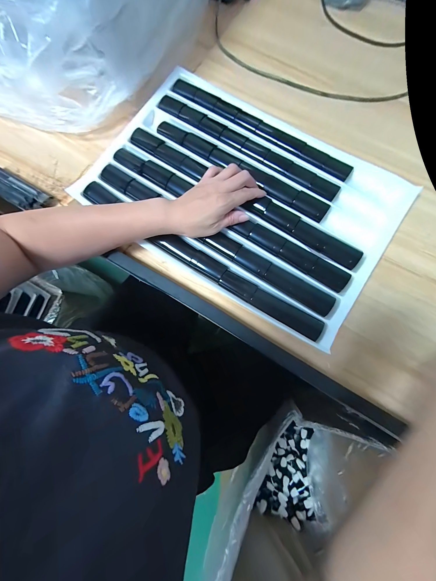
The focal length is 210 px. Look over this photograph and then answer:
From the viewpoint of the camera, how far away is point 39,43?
29.3 cm

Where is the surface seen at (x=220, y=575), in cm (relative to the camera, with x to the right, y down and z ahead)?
(0.4, 46.6, 34.6)

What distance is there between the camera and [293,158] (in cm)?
37.9

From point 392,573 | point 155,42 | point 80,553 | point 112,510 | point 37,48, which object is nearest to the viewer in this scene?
point 80,553

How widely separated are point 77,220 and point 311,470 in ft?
3.497

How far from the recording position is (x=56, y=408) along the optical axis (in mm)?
180

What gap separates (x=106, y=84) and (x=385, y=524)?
0.713 meters

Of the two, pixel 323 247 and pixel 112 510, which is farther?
pixel 323 247

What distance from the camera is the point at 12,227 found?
10.85 inches

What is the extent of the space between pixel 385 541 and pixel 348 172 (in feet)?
1.610

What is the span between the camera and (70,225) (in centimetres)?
29.9

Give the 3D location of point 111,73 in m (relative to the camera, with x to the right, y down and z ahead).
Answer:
(-0.178, -0.364, 0.355)

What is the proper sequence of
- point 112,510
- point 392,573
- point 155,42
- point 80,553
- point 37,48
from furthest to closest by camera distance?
1. point 155,42
2. point 37,48
3. point 392,573
4. point 112,510
5. point 80,553

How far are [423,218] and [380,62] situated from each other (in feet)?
1.245

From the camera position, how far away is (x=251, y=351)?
50.7 centimetres

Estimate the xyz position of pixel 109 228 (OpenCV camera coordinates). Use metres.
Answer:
(-0.160, -0.091, 0.313)

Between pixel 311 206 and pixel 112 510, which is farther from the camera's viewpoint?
pixel 311 206

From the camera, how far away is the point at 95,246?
321mm

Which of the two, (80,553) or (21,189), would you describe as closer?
(80,553)

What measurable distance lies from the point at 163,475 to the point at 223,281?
250mm

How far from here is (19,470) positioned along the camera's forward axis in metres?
0.143

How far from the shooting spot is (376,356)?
33.2 centimetres

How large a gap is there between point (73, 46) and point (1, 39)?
0.158m
